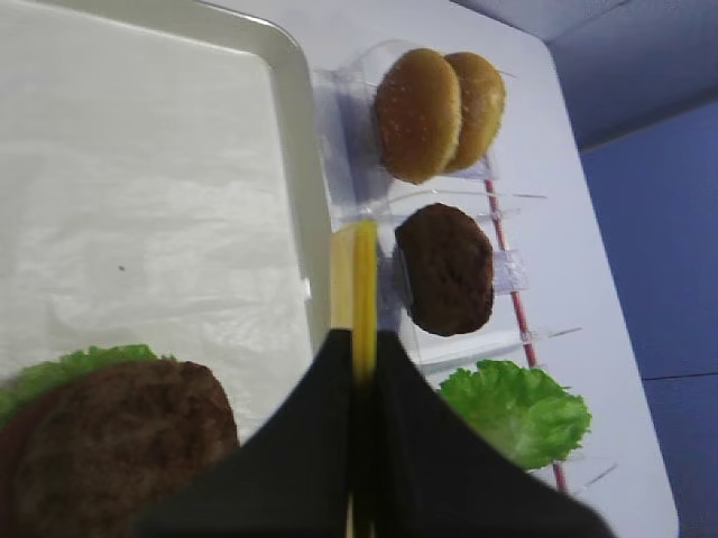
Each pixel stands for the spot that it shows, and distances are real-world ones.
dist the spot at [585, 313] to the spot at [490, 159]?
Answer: Approximately 0.200m.
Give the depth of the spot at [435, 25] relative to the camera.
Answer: Around 0.538m.
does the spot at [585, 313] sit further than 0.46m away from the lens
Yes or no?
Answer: Yes
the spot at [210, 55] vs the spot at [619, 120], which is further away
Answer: It would be the spot at [619, 120].
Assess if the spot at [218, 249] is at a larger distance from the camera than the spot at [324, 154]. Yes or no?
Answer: No
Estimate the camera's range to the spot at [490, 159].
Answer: Close to 0.535m.
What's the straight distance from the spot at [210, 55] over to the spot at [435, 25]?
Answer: I get 0.267m.
